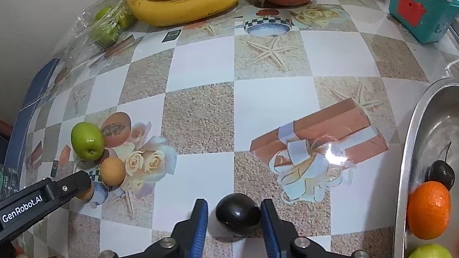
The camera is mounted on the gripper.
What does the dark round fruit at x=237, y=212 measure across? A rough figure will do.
3 centimetres

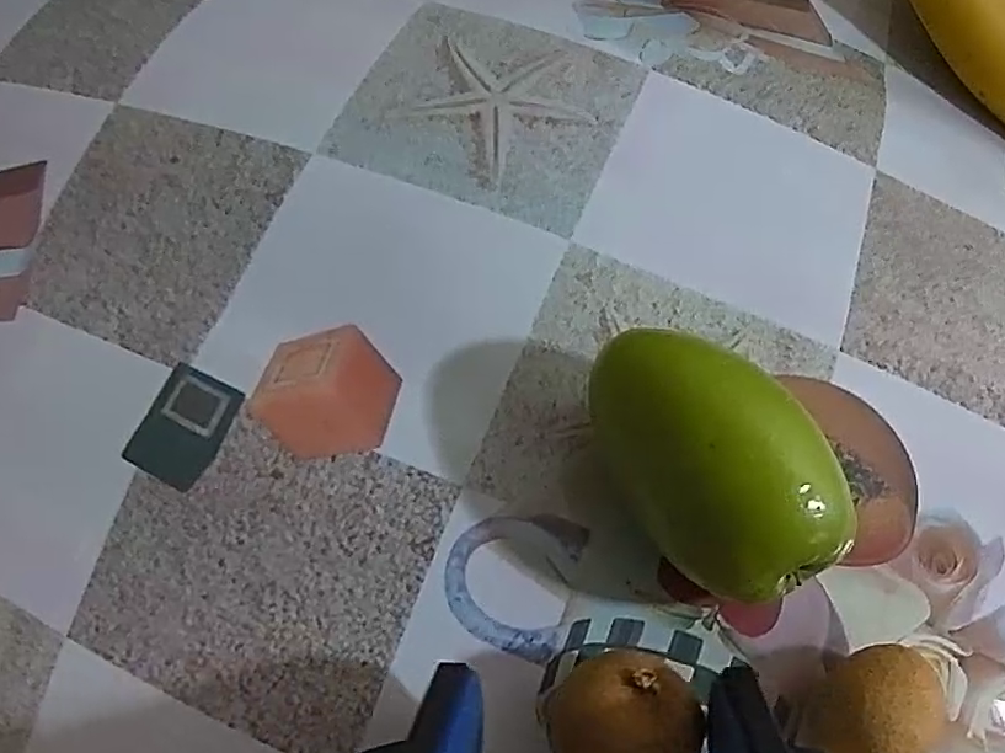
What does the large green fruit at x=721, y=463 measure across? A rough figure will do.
3 centimetres

